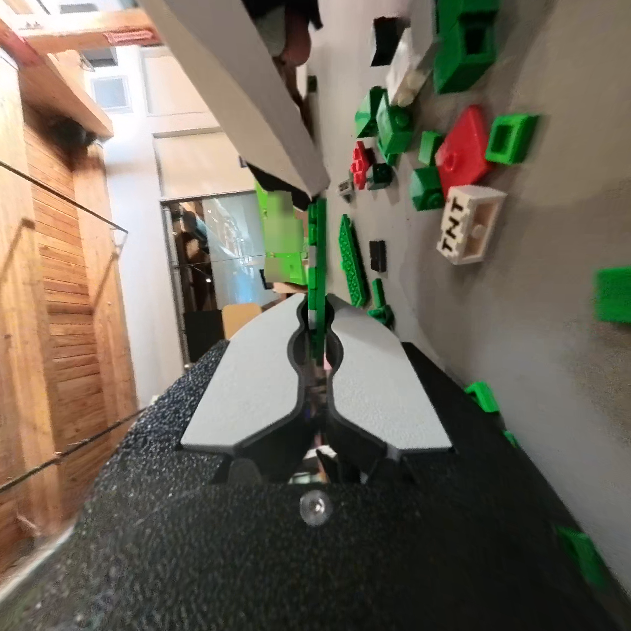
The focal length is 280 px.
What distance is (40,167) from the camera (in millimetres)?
3188

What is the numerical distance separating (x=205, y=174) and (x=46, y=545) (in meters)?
4.17

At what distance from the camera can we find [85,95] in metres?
3.28

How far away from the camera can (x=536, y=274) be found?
2.21 inches

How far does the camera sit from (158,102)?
384.0cm

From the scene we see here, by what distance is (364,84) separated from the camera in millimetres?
135

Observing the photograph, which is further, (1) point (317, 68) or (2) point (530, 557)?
(1) point (317, 68)

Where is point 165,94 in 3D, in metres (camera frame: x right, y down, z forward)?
(-2.112, -3.100, 3.850)

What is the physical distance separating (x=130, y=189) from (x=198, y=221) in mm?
1007

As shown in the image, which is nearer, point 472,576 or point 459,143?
point 472,576

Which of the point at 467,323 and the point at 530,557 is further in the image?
the point at 467,323

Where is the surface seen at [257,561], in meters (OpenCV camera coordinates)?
(-0.009, 0.039, 0.043)

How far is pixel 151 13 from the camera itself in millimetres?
51

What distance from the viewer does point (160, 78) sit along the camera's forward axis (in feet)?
12.62

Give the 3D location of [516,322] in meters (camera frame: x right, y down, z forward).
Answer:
(0.045, 0.002, 0.063)

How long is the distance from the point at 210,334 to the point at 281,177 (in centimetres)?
168.1

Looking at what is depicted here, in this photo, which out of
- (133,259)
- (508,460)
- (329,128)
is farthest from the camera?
(133,259)

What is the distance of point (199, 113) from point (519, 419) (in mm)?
5072

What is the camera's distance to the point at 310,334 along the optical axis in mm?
115

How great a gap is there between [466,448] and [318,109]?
0.30 meters

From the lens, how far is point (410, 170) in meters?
0.10

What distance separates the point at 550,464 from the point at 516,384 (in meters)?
0.02

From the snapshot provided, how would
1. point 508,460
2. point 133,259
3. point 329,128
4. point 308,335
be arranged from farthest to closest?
point 133,259 > point 329,128 > point 308,335 > point 508,460
